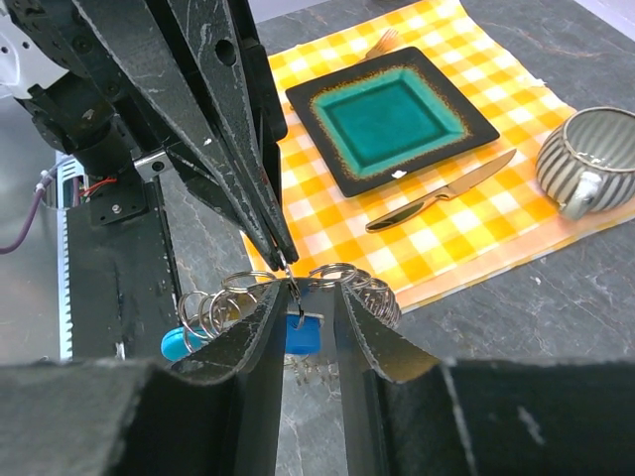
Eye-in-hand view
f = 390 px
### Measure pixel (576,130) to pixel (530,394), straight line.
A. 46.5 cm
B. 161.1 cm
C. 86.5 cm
A. 46.5 cm

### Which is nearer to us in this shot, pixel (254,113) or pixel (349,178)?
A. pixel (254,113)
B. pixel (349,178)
A. pixel (254,113)

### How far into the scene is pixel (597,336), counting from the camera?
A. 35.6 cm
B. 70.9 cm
A. 35.6 cm

